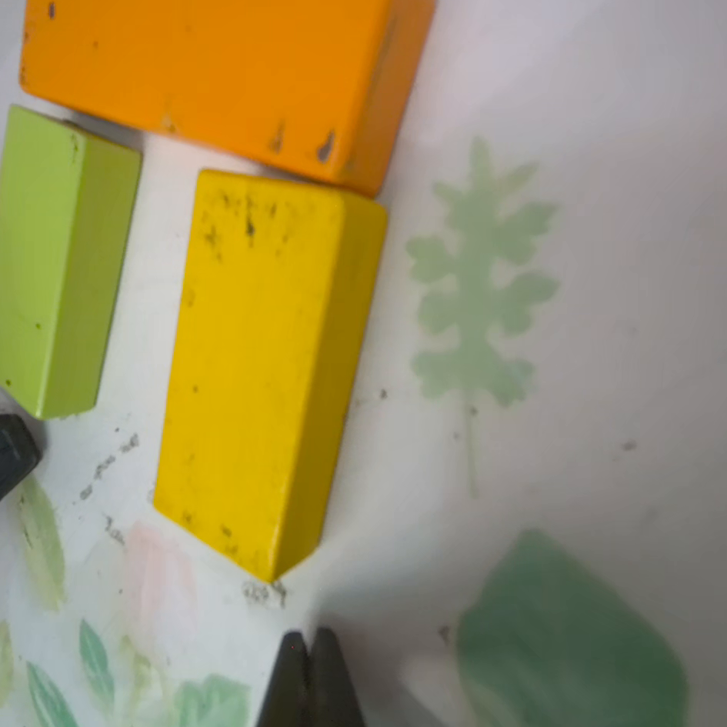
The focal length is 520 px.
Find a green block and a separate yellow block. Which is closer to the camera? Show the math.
Green block: at (66, 190), depth ~ 10.5 cm
Separate yellow block: at (286, 241), depth ~ 7.7 cm
Depths: 7.7 < 10.5
Closer: separate yellow block
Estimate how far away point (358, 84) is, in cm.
6.9
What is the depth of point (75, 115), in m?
0.122
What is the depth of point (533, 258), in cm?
7.1
